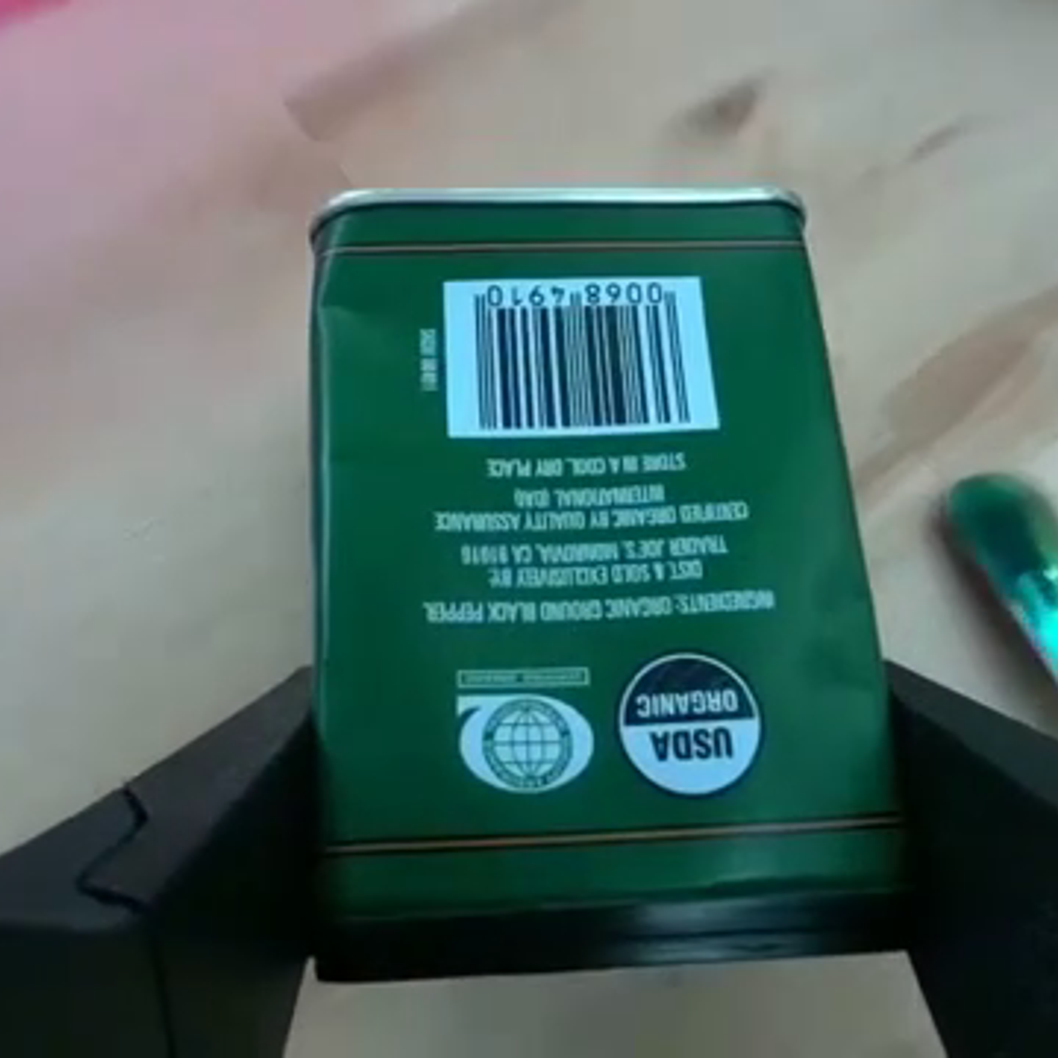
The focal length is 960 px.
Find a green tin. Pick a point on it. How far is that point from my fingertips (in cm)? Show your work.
Where the fingertips would meet: pixel (590, 704), depth ≈ 11.0 cm
Green tin: pixel (606, 739), depth ≈ 8.5 cm
Ahead = object depth − fingertip depth = 8.5 − 11.0 = -2.5 cm
Right of the fingertips ≈ -0.1 cm
Down from the fingertips ≈ -0.1 cm
Total distance = √(ahead² + right² + down²) = √((-2.5)² + (-0.1)² + (-0.1)²) = 2.5 cm
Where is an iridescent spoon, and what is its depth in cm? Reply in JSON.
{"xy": [1000, 515], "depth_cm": 14.6}
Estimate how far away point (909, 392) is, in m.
0.16
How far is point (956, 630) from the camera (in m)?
0.14
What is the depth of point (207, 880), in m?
0.07
